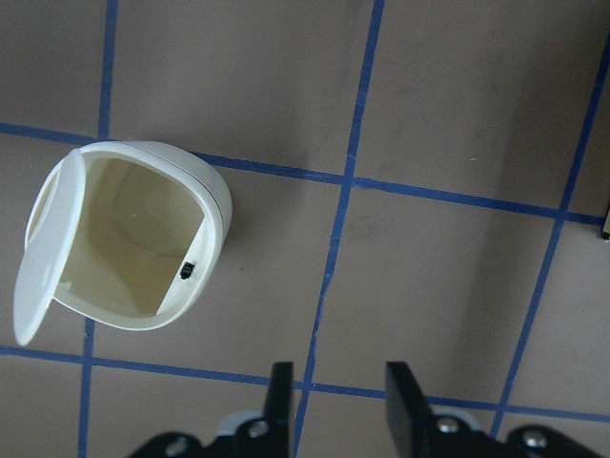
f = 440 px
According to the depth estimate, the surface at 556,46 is 431 millimeters from the camera.
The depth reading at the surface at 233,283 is 471 millimeters.
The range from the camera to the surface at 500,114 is 444 millimeters.
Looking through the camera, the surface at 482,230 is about 472 millimeters away.
